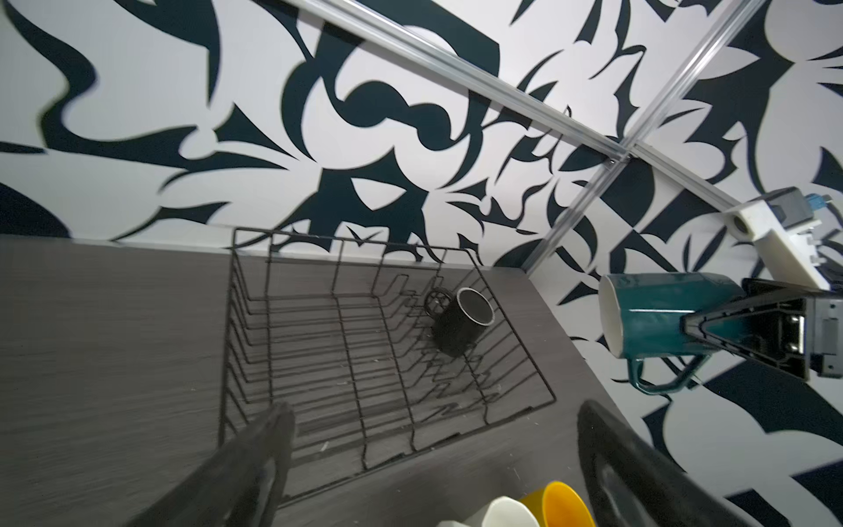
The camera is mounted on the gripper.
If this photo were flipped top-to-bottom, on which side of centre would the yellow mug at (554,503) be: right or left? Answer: right
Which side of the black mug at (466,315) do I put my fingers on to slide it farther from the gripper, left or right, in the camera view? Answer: left
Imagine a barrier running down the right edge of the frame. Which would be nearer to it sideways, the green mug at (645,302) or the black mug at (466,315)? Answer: the green mug
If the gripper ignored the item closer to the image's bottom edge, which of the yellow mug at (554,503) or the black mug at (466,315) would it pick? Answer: the black mug
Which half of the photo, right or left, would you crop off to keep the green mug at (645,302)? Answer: left
